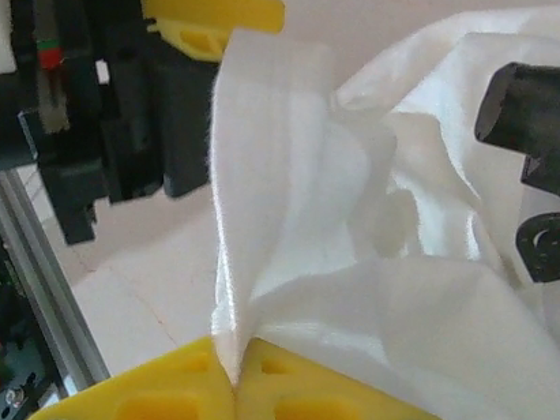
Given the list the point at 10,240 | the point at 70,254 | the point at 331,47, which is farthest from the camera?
the point at 10,240

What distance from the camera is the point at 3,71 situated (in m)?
0.14

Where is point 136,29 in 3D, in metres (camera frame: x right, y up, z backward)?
(-0.042, 0.053, -0.152)

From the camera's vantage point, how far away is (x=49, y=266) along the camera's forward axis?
0.42 meters

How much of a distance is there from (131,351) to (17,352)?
11.9cm

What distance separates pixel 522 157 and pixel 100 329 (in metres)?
0.29

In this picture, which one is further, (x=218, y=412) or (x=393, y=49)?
(x=393, y=49)

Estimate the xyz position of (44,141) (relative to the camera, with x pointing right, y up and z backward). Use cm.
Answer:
(-6.5, 1.9, -14.1)

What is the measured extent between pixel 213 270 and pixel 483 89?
18.3 cm

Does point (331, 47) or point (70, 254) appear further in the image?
point (70, 254)

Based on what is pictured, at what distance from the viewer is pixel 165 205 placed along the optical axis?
14.21 inches

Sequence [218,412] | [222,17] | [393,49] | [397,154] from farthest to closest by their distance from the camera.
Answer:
[393,49] > [397,154] > [222,17] > [218,412]

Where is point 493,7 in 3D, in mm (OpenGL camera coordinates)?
(108, 103, -274)

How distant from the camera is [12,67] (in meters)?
0.14

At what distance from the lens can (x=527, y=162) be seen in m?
0.20

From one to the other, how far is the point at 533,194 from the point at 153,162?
0.439 ft

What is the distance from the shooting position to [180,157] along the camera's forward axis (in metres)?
0.17

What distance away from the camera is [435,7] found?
292 millimetres

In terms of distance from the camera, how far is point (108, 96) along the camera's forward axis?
15.1cm

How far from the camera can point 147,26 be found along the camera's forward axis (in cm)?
15.4

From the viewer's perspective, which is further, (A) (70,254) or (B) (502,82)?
(A) (70,254)

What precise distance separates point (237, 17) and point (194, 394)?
0.523 feet

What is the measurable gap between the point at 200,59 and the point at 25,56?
4.9 centimetres
